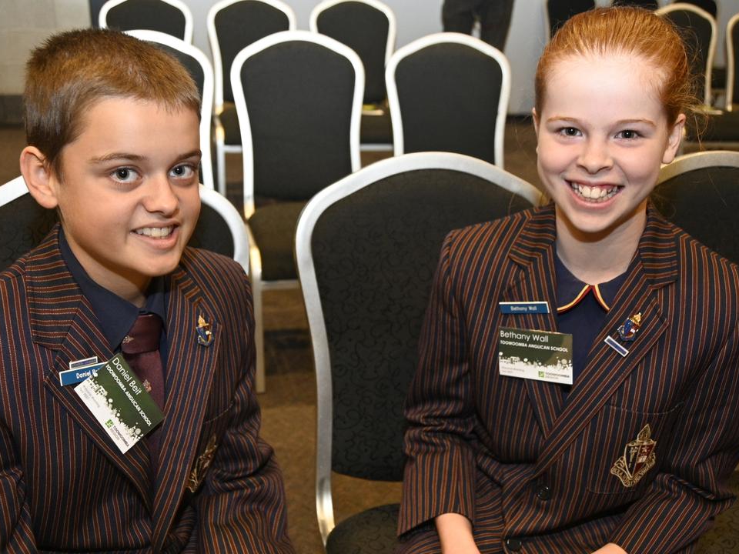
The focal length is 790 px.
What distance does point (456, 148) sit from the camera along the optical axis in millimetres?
2832

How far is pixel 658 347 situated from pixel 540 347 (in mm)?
158

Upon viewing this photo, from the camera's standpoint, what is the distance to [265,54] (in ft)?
8.70

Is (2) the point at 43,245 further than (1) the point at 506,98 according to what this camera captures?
No

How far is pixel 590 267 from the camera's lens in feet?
3.73

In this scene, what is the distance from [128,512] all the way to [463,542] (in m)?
0.45

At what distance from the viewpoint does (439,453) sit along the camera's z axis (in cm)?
119

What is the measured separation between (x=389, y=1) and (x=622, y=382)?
546 centimetres

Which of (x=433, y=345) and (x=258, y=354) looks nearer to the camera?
(x=433, y=345)

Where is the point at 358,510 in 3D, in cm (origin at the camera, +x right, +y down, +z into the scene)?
(-3, 59, 201)

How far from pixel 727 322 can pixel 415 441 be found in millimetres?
479

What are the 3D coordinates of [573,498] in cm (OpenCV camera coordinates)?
(28, 31, 110)

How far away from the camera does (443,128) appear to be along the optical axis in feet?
9.21

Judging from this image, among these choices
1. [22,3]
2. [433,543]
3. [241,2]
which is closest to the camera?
[433,543]

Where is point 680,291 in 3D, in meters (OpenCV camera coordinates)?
(0.43, 0.02, 1.09)

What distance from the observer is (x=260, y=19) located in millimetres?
3893

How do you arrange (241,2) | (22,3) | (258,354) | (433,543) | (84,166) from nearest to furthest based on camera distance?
(84,166) < (433,543) < (258,354) < (241,2) < (22,3)

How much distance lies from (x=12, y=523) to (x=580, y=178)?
0.83 m

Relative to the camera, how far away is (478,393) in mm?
1161

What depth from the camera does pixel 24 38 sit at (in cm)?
580

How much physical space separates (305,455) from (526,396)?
1230mm

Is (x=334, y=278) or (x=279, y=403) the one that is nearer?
(x=334, y=278)

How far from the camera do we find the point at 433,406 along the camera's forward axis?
1.22m
